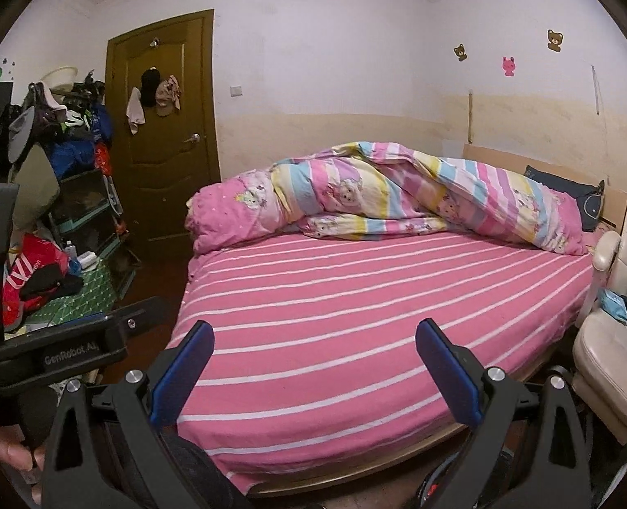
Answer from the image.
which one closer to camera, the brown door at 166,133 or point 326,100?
the brown door at 166,133
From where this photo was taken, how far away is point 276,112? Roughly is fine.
169 cm
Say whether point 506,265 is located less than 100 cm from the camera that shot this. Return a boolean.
true
